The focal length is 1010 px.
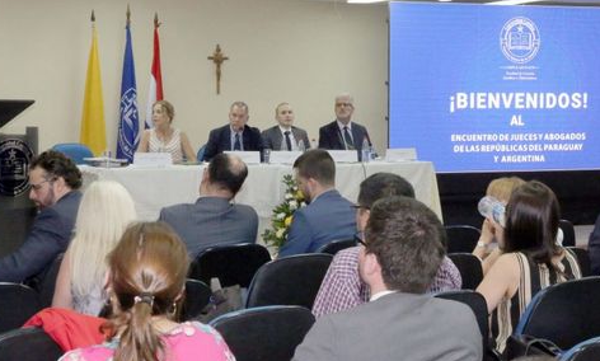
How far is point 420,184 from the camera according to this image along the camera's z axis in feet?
29.1

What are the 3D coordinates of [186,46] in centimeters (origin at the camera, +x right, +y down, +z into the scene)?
(-129, -152, 1139)

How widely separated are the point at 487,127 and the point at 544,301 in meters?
8.81

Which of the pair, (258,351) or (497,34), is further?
(497,34)

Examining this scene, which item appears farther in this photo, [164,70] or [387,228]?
[164,70]

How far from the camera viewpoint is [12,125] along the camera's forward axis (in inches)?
408

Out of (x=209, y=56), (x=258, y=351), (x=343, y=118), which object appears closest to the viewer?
(x=258, y=351)

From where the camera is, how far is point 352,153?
8.65 m

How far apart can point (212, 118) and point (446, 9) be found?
2985 millimetres

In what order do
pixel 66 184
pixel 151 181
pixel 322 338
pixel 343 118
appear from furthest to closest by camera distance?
pixel 343 118 → pixel 151 181 → pixel 66 184 → pixel 322 338

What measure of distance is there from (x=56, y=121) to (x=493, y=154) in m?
5.09

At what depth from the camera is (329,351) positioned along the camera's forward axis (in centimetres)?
240

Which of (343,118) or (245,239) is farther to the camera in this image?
(343,118)

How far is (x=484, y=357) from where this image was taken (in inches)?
143

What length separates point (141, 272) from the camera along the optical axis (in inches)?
94.5

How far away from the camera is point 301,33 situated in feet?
39.9

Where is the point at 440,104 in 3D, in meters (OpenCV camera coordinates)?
(1.64, -0.88, 11.79)

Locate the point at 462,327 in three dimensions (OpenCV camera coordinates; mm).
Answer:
(412, 374, 2585)

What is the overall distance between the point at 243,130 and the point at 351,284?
6020 millimetres

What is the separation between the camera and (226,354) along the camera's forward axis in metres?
2.49

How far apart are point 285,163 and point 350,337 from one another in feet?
19.2

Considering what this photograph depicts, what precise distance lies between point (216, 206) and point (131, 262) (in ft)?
9.04

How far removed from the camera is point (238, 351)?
3022 mm
